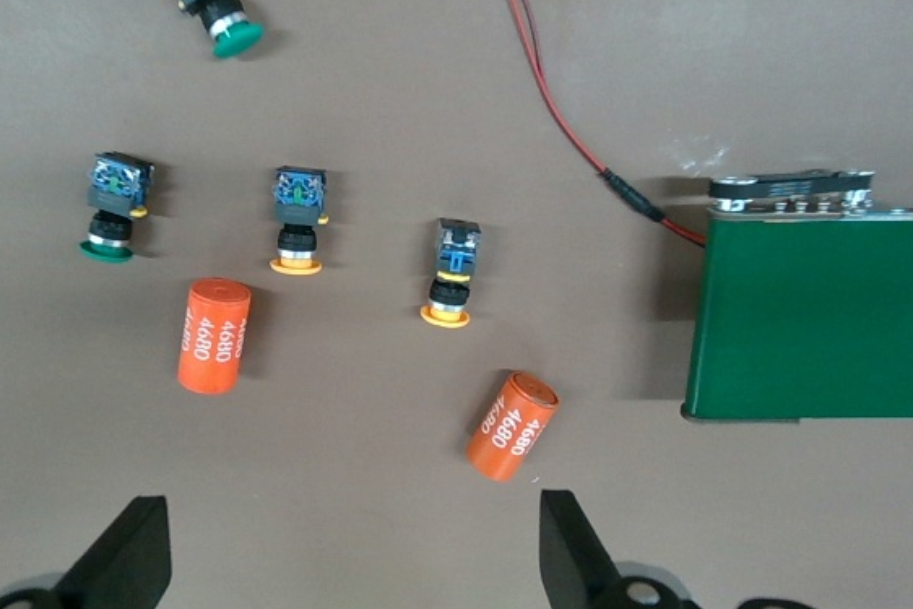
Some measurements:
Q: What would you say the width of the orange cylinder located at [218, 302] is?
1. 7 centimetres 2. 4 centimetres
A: 2. 4 centimetres
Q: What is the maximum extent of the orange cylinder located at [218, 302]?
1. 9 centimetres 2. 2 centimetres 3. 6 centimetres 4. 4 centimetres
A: 1. 9 centimetres
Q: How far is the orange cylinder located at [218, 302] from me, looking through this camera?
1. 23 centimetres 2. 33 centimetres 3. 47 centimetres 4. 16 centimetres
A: 3. 47 centimetres
